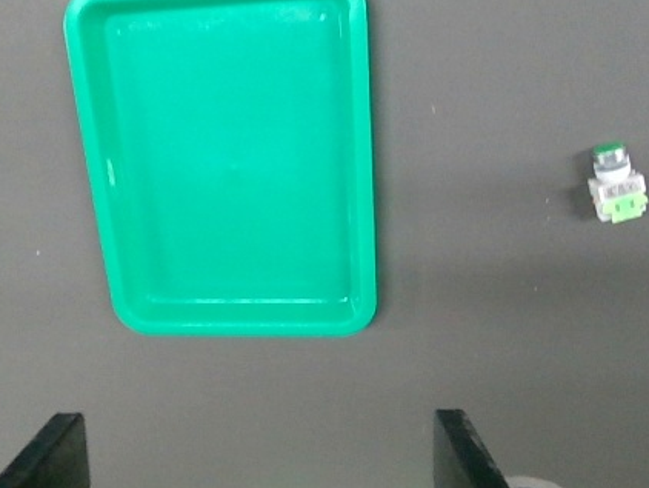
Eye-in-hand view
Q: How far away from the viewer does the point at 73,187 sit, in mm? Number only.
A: 585
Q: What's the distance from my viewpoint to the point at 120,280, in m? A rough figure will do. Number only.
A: 0.58
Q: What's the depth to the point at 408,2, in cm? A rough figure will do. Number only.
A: 50
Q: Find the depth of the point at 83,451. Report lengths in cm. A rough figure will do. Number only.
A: 15
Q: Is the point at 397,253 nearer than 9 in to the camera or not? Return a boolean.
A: false
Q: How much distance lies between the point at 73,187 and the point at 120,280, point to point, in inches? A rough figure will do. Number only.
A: 4
